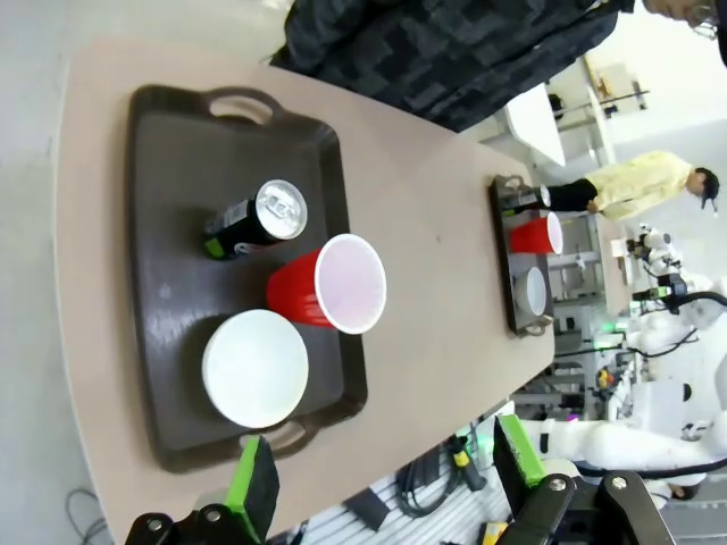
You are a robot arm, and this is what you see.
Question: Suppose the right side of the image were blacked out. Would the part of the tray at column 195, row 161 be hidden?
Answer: No.

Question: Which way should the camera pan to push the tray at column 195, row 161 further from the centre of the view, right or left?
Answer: Right.

